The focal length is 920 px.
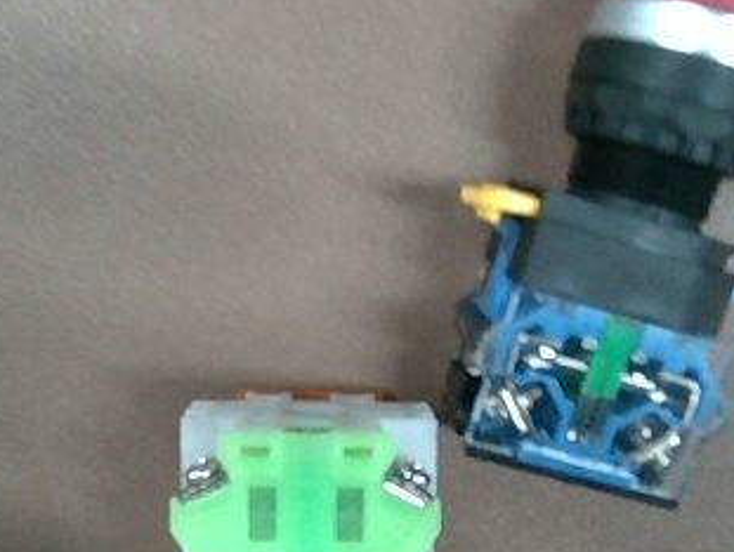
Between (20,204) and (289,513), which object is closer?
(289,513)

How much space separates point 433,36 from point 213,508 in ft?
0.261

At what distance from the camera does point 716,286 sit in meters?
0.125

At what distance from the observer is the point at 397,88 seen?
0.482 feet

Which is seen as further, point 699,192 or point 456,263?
point 456,263

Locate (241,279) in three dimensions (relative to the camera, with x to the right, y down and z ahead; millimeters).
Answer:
(-20, 1, 148)

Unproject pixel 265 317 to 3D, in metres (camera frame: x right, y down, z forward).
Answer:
(-0.016, 0.007, 0.149)

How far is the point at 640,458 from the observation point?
0.413 ft

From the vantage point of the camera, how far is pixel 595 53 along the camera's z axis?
0.127 metres

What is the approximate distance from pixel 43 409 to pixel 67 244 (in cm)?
2.7

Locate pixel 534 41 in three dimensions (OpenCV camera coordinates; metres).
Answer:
(0.026, -0.037, 0.147)

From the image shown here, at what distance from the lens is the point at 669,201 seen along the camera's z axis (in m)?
0.125

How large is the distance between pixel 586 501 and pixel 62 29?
0.114 m

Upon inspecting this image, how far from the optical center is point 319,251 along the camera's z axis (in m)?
0.148

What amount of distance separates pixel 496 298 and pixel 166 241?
54 mm

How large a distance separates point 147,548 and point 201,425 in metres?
0.039

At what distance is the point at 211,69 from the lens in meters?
0.145

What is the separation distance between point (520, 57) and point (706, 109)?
0.035 meters

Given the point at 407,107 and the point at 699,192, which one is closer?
the point at 699,192

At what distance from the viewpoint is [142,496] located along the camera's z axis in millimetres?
150

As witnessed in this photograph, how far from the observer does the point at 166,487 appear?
0.492 feet
